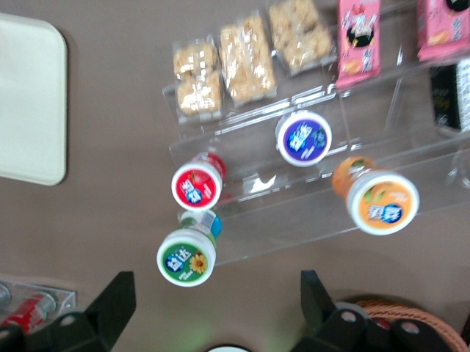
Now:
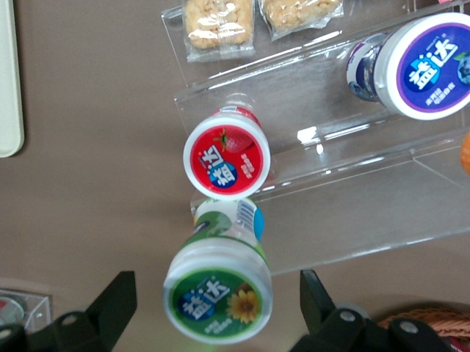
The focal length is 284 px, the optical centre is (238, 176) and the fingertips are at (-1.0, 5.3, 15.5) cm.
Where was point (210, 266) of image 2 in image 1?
[180, 241]
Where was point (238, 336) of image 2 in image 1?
[196, 281]
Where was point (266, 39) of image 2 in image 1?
[231, 106]
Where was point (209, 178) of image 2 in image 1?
[186, 198]
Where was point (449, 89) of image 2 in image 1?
[311, 150]
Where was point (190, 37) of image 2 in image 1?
[180, 106]
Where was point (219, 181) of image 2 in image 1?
[192, 200]
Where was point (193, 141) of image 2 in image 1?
[176, 177]
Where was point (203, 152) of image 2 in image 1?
[182, 183]
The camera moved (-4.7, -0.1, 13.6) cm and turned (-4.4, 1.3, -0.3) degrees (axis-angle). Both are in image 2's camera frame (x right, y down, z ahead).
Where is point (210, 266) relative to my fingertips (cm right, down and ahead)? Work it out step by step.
Match in image 1: (180, 241)
Lens distortion: small
With the camera's turn undone = (180, 241) rotated by (4.4, -1.3, 0.3) degrees = (174, 218)
Parallax in y = 218 - 266 = -48 px
Pixels from centre = 218 - 176 = 42 px
Depth = (focal length * move down - pixels from centre * move ahead) / parallax = (284 * (-0.1) - 42 * 13.6) / (-48) = (-28.4 - 571.2) / (-48) = -599.6 / (-48) = 12.5 cm
Right of the camera = (x - centre x) * depth / focal length = (210 - 238) * 12.5 / 284 = -1.2 cm
Down from the camera = (y - centre y) * depth / focal length = (266 - 176) * 12.5 / 284 = 4.0 cm
From the fingertips = (right, down, depth) - fingertips = (-1.2, 4.0, 12.5) - (-1.0, 5.3, 15.5) = (-0.2, -1.3, -3.0) cm
Would the fingertips close on that exact spot? maybe
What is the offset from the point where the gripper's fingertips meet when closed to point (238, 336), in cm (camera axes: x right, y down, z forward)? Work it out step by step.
Match in image 1: (196, 281)
Lens distortion: small
With the camera's turn undone = (196, 281) rotated by (4.4, -1.3, 0.3) degrees = (190, 257)
Parallax in y = 257 - 336 = -79 px
Pixels from centre = 257 - 176 = 81 px
Depth = (focal length * move down - pixels from centre * move ahead) / parallax = (284 * (-0.1) - 81 * 13.6) / (-79) = (-28.4 - 1101.6) / (-79) = -1130 / (-79) = 14.3 cm
Right of the camera = (x - centre x) * depth / focal length = (238 - 238) * 14.3 / 284 = 0.0 cm
Down from the camera = (y - centre y) * depth / focal length = (336 - 176) * 14.3 / 284 = 8.1 cm
From the fingertips = (right, down, depth) - fingertips = (0.0, 8.1, 14.3) - (-1.0, 5.3, 15.5) = (1.0, 2.8, -1.2) cm
Would the fingertips close on that exact spot? no
